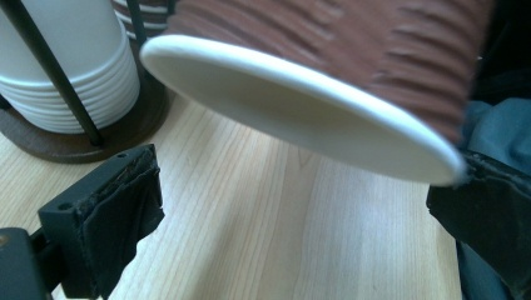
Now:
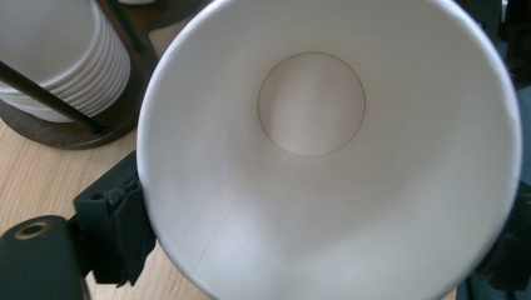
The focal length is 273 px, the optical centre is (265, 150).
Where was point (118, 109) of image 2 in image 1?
[122, 125]
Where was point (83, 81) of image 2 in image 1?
[99, 88]
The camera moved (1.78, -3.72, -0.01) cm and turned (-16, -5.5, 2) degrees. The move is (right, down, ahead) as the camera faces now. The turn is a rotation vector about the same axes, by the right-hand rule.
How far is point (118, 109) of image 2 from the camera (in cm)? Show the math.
Match in image 1: (122, 125)
Lens distortion: small
Corrected for the turn = (122, 125) rotated by (16, 5.5, -2) degrees = (144, 52)
Disparity in y = 52 - 109 = -57 px
Pixels from centre = 52 - 150 = -98 px
Depth = (focal length * move down - pixels from centre * move ahead) / disparity = (273 * (-3.72) - (-98) * (-0.01)) / (-57) = (-1015.56 - 0.98) / (-57) = -1016.54 / (-57) = 17.8 cm
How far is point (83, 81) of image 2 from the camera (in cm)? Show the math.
Match in image 1: (99, 88)
Lens distortion: small
Corrected for the turn = (99, 88) rotated by (16, 5.5, -2) degrees = (115, 12)
Disparity in y = 12 - 81 = -69 px
Pixels from centre = 12 - 150 = -138 px
Depth = (focal length * move down - pixels from centre * move ahead) / disparity = (273 * (-3.72) - (-138) * (-0.01)) / (-69) = (-1015.56 - 1.38) / (-69) = -1016.94 / (-69) = 14.7 cm
